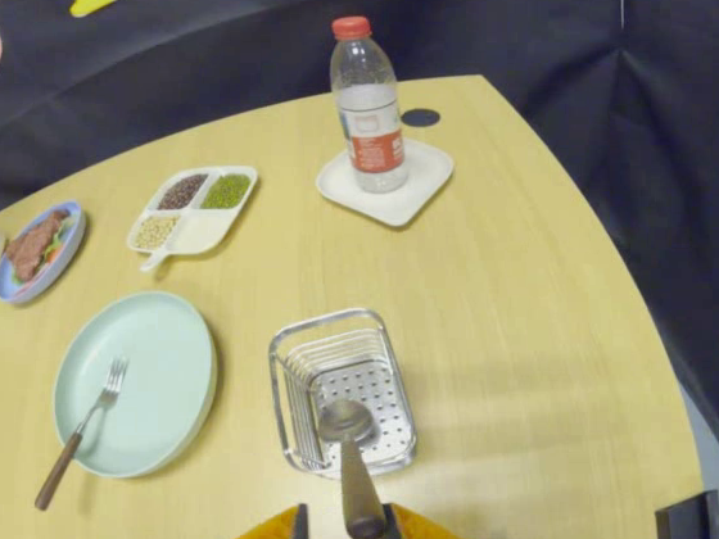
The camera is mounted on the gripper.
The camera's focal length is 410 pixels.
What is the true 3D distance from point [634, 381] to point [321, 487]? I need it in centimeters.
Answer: 28.1
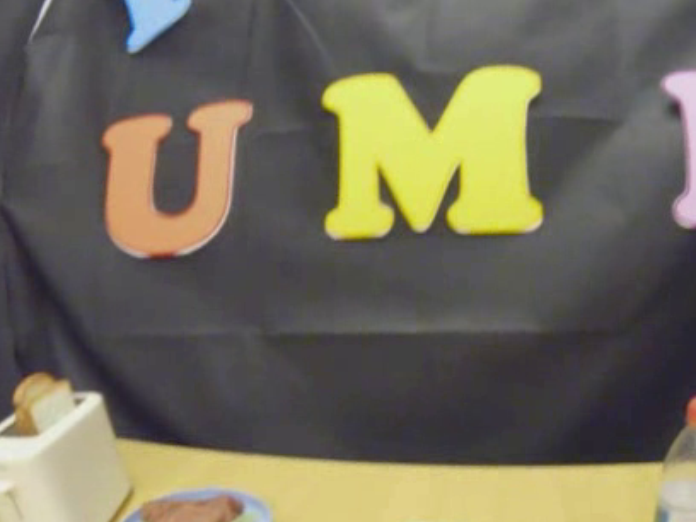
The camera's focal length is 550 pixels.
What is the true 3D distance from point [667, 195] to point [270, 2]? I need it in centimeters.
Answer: 80.9
